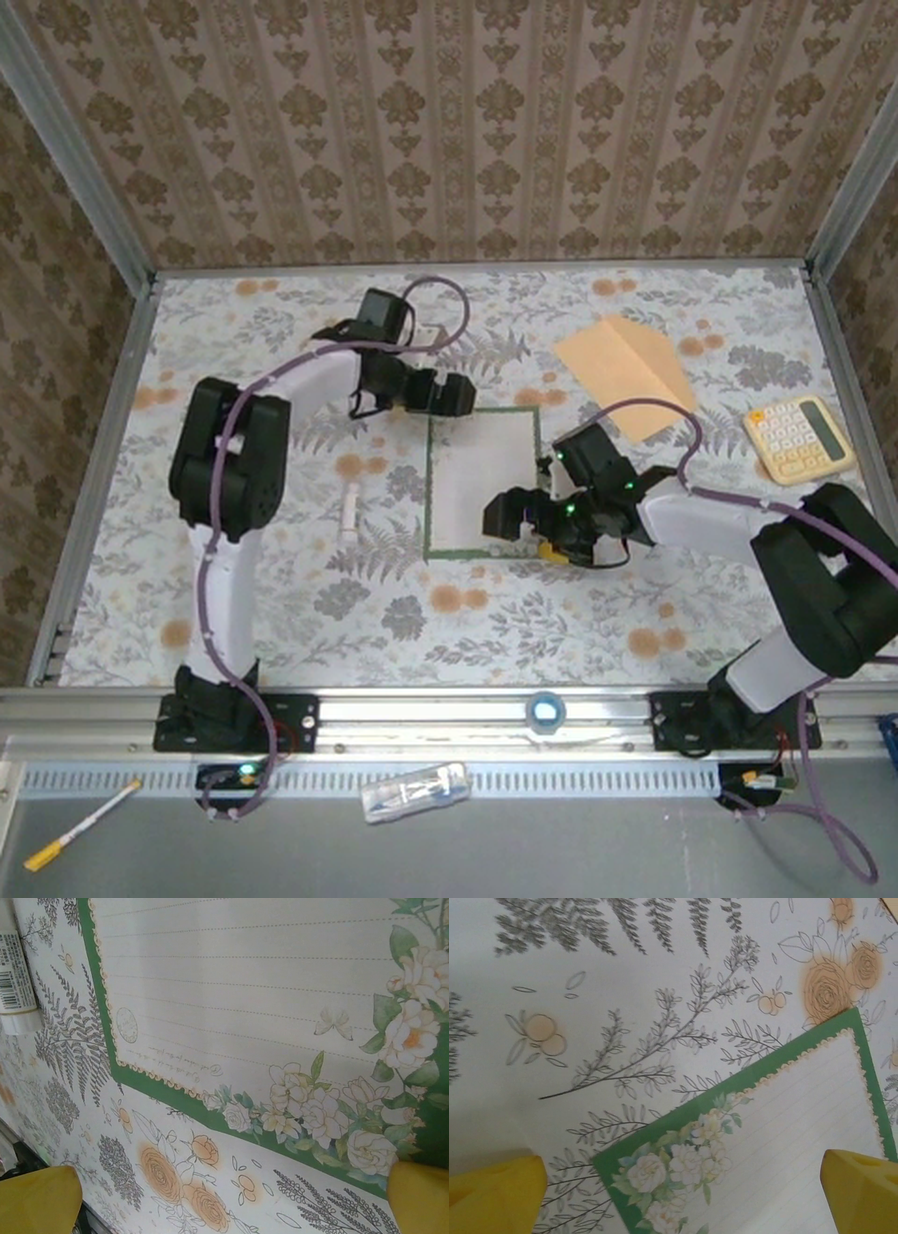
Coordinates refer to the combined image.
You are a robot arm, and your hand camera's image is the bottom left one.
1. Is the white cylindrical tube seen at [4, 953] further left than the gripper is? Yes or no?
Yes
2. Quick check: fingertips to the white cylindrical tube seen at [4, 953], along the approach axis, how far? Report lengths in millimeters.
152 millimeters more.
